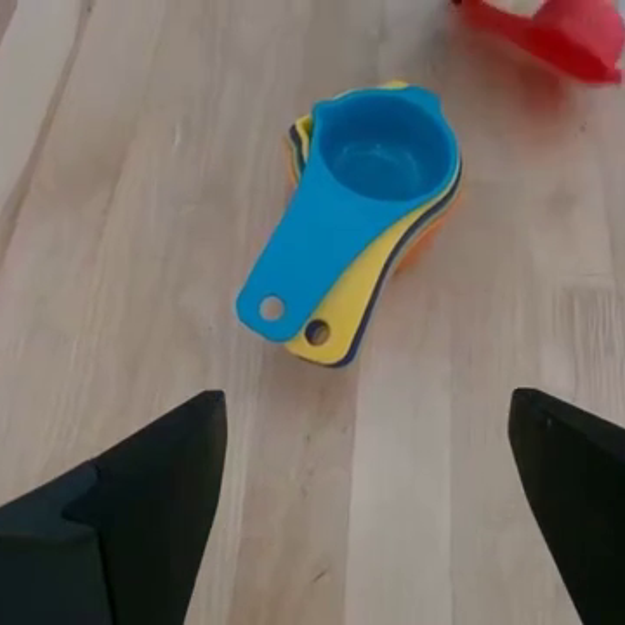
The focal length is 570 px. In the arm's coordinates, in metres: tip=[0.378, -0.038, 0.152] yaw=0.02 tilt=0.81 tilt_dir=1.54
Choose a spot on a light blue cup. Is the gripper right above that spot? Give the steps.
Light blue cup: pixel (384, 150)
Where the gripper would land: (313, 509)
Error right in the picture ≈ 0.029 m
Error up in the picture ≈ 0.155 m
Picture right, in the arm's axes = (cos(yaw), sin(yaw)) = (cos(0.02), sin(0.02)) = (1.000, 0.020)
Picture up, in the arm's axes = (-sin(yaw), cos(yaw)) = (-0.020, 1.000)
Move = error right * picture right + error up * picture up = 0.029 * (1.000, 0.020) + 0.155 * (-0.020, 1.000) = (0.026, 0.156) m
Target = tip + move = (0.378, -0.038) + (0.026, 0.156) = (0.404, 0.118) m
Length of the move = sqrt(0.026^2 + 0.156^2) = 0.158 m
Lined up (within 0.02 m)? 0.158 >= 0.02, so no
